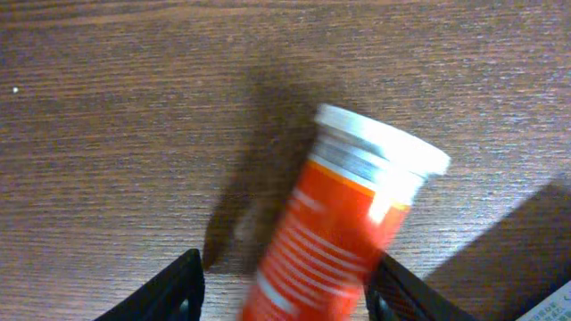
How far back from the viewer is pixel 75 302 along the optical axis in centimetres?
10.9

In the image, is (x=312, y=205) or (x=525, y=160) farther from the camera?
(x=525, y=160)

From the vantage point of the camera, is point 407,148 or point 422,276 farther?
point 422,276

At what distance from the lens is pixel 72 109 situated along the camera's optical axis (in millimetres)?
105

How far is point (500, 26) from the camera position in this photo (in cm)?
9.6

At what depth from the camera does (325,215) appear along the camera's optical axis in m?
0.074

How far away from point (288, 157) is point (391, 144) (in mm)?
39

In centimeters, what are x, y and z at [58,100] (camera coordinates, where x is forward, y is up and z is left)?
(10.5, 2.2, 8.4)

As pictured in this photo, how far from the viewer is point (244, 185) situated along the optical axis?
4.06 inches

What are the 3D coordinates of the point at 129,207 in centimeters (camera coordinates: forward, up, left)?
(10.6, -1.7, 5.7)

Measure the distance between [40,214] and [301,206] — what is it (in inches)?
3.98

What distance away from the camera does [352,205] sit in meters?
0.072

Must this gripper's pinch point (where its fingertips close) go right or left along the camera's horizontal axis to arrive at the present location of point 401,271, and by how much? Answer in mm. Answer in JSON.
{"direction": "right", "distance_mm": 31}

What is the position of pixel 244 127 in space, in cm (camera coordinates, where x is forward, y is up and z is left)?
(10.2, 1.2, 1.5)

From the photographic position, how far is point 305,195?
78 mm

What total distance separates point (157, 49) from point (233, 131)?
40 mm

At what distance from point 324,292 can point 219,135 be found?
0.061 m

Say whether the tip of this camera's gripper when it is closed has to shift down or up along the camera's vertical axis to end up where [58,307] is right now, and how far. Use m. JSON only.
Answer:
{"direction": "down", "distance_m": 0.022}

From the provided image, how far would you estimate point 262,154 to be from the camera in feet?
0.335

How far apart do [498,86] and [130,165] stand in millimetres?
132

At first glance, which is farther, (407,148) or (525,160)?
(525,160)

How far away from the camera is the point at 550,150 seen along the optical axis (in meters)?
0.098

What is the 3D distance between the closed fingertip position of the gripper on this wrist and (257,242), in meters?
0.013

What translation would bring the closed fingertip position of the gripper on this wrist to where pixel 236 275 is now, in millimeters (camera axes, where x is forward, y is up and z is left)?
(9, -8, 17)
